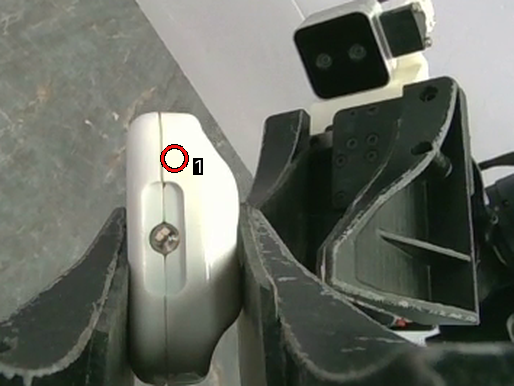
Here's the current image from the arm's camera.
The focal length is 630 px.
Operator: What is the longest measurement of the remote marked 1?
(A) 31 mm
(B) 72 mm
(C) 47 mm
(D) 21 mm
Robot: C
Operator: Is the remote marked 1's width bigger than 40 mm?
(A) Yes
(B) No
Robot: B
